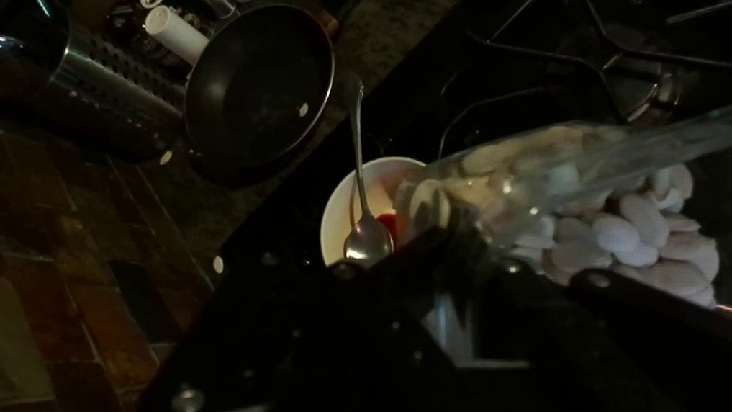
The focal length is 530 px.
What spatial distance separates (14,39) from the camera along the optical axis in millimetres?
501

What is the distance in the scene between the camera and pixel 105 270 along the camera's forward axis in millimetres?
468

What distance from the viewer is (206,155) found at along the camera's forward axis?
0.616 metres

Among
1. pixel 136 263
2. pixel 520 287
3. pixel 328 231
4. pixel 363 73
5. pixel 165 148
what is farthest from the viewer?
pixel 165 148

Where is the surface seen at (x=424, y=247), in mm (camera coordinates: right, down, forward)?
(15, 11, 140)

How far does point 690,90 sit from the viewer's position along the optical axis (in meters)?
0.433

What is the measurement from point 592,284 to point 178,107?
2.085 feet

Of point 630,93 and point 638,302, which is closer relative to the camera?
point 638,302

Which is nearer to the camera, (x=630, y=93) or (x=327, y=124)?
(x=630, y=93)

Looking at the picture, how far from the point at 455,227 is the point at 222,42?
57.3 cm

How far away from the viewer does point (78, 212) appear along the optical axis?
0.506 metres

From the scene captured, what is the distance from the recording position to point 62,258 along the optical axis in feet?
1.429

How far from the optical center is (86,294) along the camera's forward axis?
16.67 inches

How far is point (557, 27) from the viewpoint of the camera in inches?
18.89

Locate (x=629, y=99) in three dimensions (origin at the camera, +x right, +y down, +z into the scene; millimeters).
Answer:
(215, -88, 439)

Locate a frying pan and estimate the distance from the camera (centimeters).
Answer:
[247,83], 64.2 centimeters

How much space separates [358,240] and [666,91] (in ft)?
0.918

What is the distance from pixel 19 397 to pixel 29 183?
0.241 m
